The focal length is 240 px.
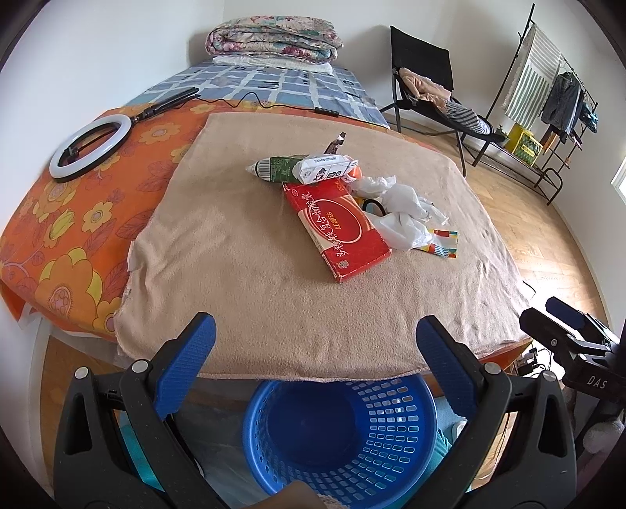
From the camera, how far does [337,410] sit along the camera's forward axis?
0.428m

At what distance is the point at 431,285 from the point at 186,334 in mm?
308

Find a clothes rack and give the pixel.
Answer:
(522, 40)

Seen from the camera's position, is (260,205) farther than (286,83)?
No

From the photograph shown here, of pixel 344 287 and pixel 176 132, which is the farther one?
pixel 176 132

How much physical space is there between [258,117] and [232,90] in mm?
371

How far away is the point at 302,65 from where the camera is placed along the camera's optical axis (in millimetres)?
1047

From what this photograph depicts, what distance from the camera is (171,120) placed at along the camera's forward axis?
457mm

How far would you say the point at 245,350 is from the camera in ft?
0.684

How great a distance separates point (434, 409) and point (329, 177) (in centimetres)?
34.7

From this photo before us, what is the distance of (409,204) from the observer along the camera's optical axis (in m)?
0.319

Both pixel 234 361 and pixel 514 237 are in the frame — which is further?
pixel 514 237

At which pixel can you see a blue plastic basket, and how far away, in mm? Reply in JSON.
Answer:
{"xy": [340, 435], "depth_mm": 395}

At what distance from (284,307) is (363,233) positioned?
130 millimetres

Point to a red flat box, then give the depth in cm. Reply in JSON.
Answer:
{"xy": [338, 229], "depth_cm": 28.8}

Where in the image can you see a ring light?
[91,147]

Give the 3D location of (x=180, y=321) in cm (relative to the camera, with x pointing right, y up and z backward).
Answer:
(-13.5, -7.4, -20.9)

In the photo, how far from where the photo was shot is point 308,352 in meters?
0.221

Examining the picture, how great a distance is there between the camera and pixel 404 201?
12.69 inches

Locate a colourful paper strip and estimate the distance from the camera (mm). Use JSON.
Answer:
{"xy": [444, 241], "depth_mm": 342}

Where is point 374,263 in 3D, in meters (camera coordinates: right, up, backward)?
(0.072, -0.018, -0.281)

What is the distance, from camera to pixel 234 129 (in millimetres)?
437

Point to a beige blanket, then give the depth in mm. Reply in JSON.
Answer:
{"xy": [273, 282], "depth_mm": 260}
